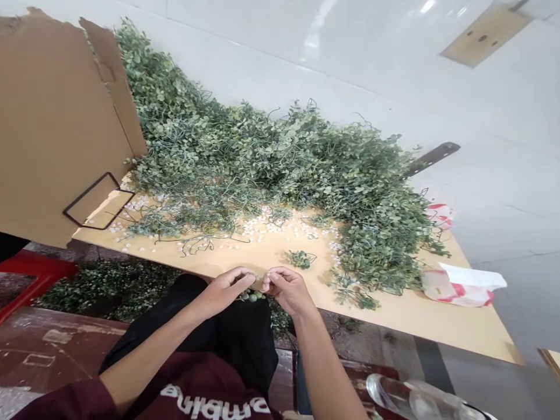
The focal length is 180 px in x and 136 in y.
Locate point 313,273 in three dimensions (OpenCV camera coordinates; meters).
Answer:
(0.080, 0.219, 0.503)

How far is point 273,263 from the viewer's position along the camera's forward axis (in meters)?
0.465

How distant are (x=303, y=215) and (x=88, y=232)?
0.567 metres

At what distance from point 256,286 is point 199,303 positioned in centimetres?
11.9

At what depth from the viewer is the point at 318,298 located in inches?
18.54

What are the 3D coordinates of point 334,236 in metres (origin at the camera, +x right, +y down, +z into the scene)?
(0.159, 0.107, 0.613)

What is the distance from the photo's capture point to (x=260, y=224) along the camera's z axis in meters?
0.520

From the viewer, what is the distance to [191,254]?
1.273ft

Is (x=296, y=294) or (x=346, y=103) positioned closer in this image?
(x=296, y=294)

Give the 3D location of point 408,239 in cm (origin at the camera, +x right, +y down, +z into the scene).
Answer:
(37.6, 12.0, 64.9)

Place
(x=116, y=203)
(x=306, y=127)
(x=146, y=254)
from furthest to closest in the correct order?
(x=306, y=127)
(x=116, y=203)
(x=146, y=254)

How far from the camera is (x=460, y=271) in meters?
0.590

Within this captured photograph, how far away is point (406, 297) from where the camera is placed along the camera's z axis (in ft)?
1.824

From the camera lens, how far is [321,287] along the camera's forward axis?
48.7cm

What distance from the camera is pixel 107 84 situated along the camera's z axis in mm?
266

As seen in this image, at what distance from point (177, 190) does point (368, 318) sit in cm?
63.2

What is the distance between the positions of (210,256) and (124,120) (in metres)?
0.433

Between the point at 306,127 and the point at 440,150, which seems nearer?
the point at 306,127

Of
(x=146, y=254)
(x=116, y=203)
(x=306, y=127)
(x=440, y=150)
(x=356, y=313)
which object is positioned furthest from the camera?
(x=440, y=150)

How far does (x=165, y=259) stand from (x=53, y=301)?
2.919 feet

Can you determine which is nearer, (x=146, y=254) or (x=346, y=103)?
(x=146, y=254)

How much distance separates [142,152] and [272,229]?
1.472 ft

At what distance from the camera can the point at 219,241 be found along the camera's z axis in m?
0.435
